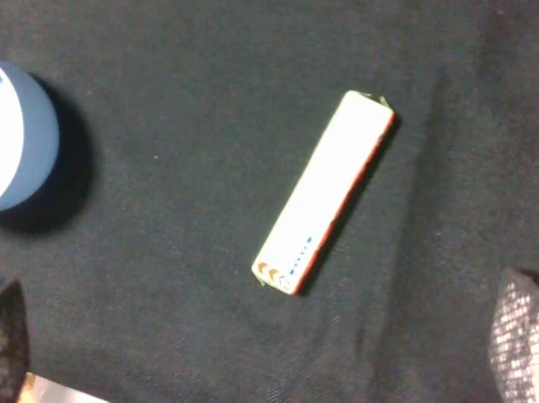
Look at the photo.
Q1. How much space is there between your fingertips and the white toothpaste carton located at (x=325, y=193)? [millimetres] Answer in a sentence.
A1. The distance separating the white toothpaste carton located at (x=325, y=193) from the fingertips is 249 mm.

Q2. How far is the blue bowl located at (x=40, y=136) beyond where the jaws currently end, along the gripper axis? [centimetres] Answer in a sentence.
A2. Along where the gripper points, the separation between its tips and the blue bowl located at (x=40, y=136) is 27.8 cm.

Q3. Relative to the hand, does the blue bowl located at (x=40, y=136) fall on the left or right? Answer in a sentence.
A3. In the photo, the blue bowl located at (x=40, y=136) is found to the left of the gripper.

